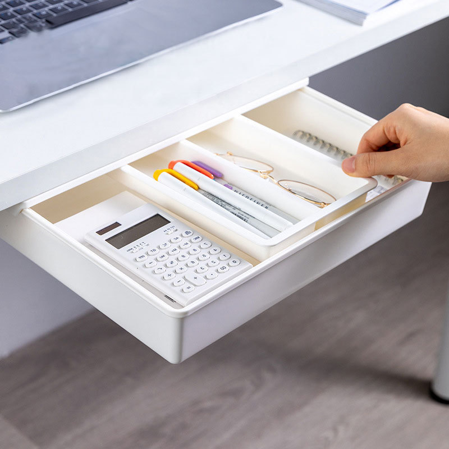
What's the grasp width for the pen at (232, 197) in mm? 10 mm.
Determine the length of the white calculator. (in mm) 119 mm.
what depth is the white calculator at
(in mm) 877 mm.
